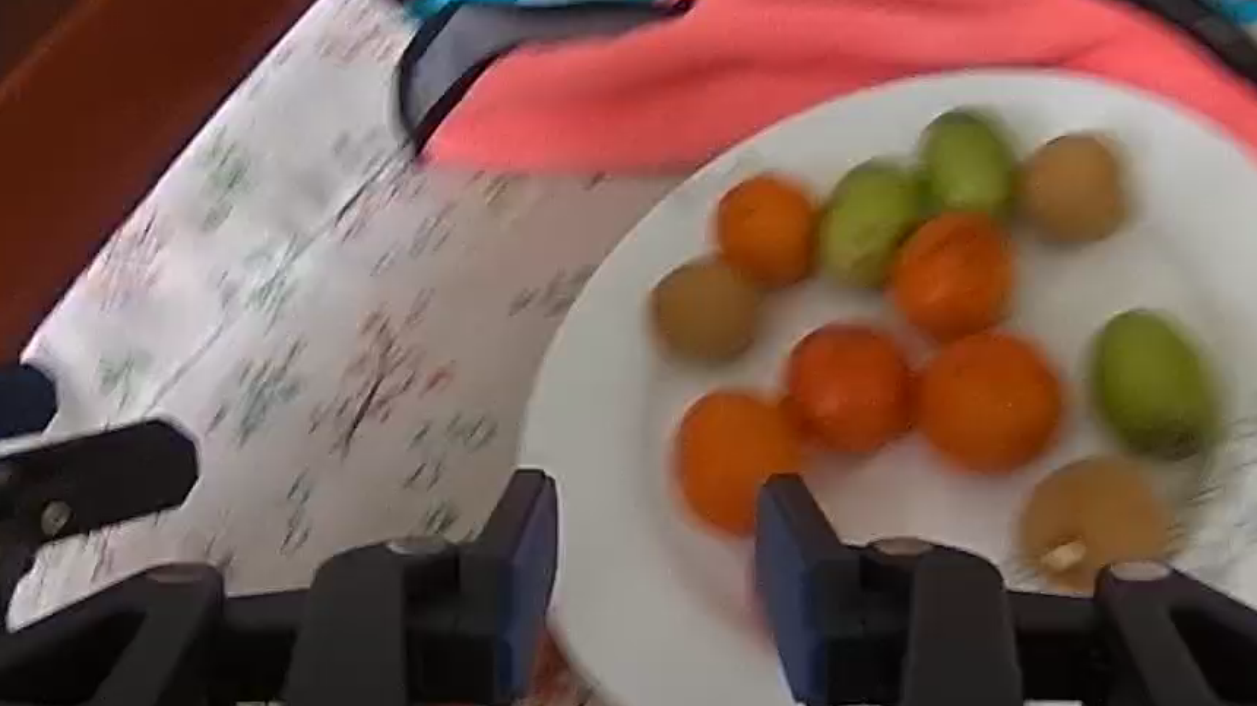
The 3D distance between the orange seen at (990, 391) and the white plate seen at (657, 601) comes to 0.088 metres.
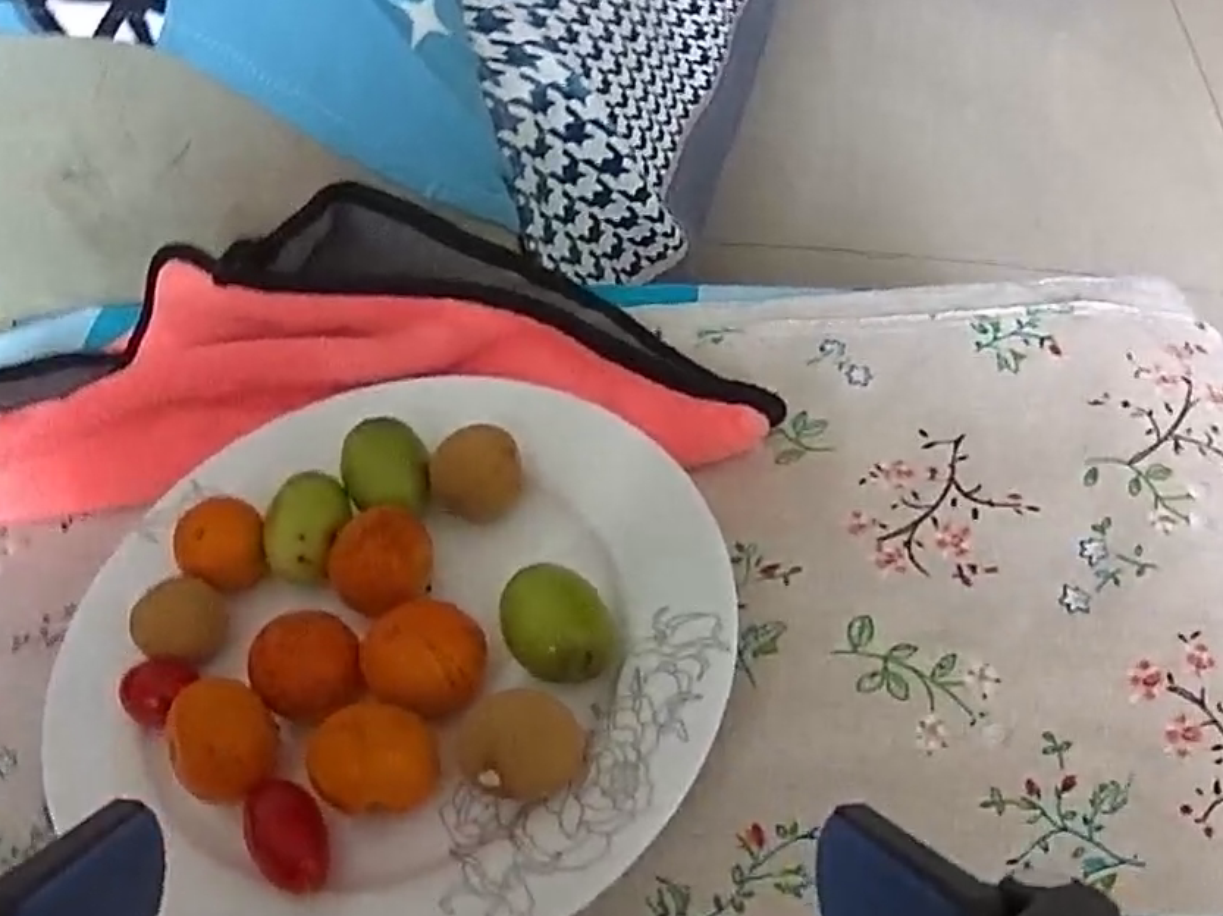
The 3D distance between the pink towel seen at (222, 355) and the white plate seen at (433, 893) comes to 0.208 metres.
